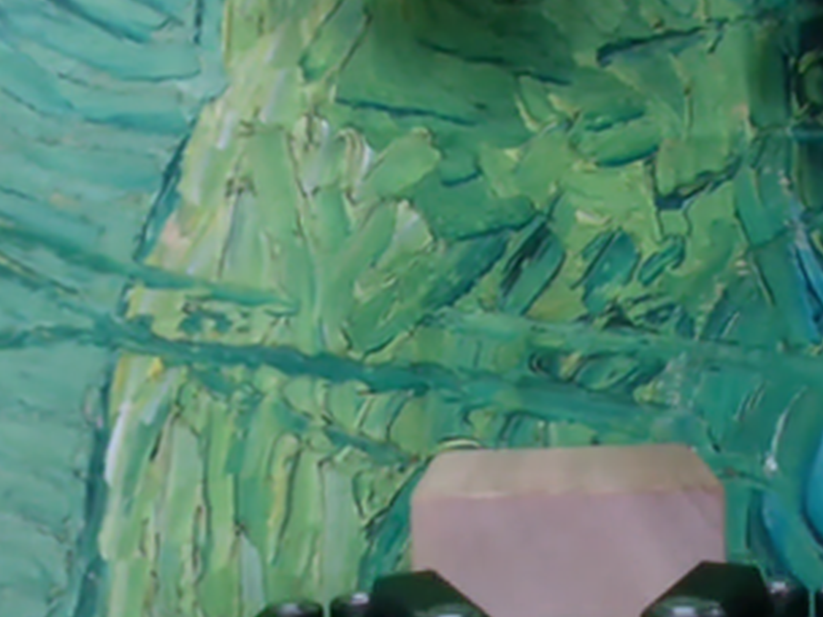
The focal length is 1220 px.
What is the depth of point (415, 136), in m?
0.29
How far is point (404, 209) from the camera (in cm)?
29.2
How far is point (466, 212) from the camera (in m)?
0.29
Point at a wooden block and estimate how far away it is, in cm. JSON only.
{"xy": [564, 531], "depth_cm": 22.8}
